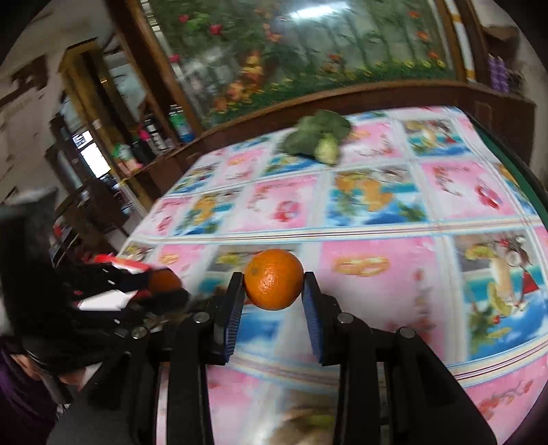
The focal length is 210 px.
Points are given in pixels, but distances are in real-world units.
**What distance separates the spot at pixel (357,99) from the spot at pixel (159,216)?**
1.088 m

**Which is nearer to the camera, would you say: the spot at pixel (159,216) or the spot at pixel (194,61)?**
the spot at pixel (159,216)

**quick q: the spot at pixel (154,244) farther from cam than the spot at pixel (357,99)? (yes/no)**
no

